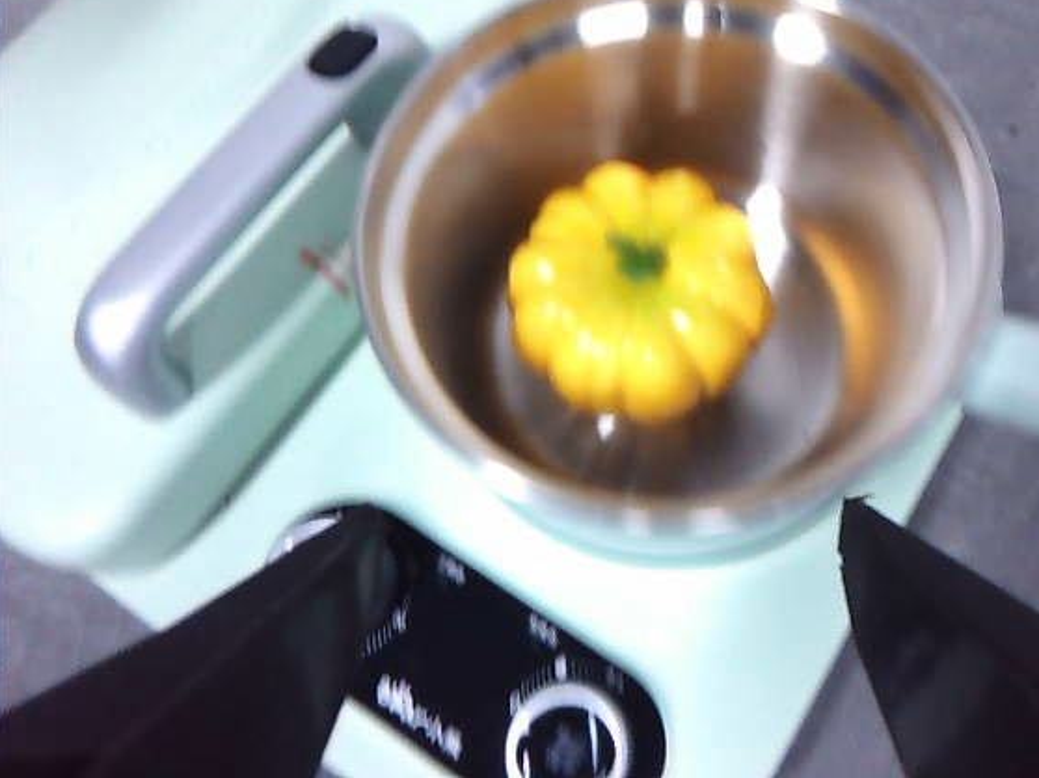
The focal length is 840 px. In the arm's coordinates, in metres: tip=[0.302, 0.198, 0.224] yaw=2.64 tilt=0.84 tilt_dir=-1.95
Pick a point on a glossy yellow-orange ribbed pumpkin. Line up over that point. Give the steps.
Glossy yellow-orange ribbed pumpkin: pixel (637, 285)
Where the gripper would land: (664, 641)
Gap right in the image ≈ -0.003 m
Gap up in the image ≈ 0.087 m
Image right, in the arm's axes = (cos(yaw), sin(yaw)) = (cos(2.64), sin(2.64)) = (-0.877, 0.481)
Image up, in the arm's axes = (-sin(yaw), cos(yaw)) = (-0.481, -0.877)
Move = gap right × image right + gap up × image up = -0.003 × (-0.877, 0.481) + 0.087 × (-0.481, -0.877) = (-0.039, -0.078) m
Target = tip + move = (0.302, 0.198) + (-0.039, -0.078) = (0.263, 0.120) m
Length of the move = √((-0.039)² + (-0.078)²) = 0.087 m
Already lined up (within 0.02 m)? 0.087 ≥ 0.02, so no
